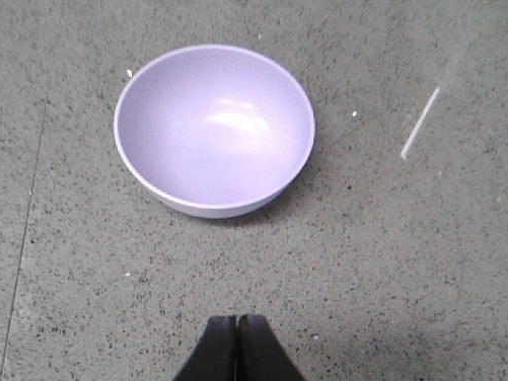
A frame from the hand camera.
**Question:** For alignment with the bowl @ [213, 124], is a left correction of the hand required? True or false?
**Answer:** true

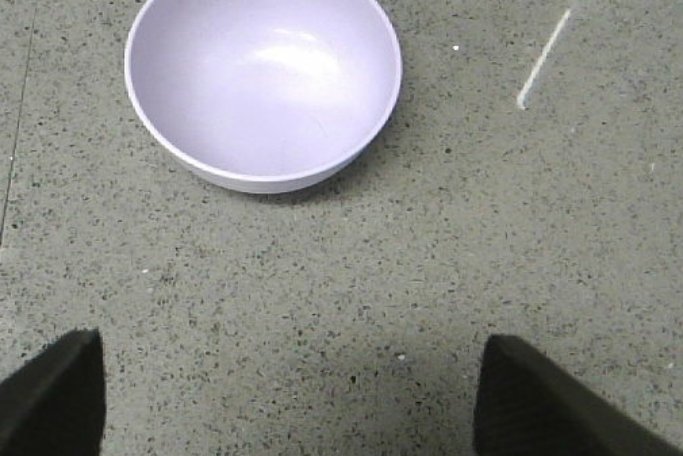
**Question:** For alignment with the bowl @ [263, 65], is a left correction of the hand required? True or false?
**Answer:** true

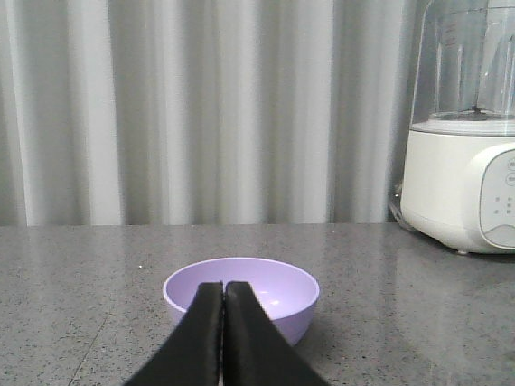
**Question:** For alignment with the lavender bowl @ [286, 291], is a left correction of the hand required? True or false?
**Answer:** false

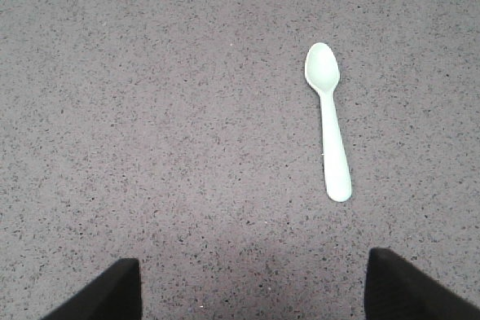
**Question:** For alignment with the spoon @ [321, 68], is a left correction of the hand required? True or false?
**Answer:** false

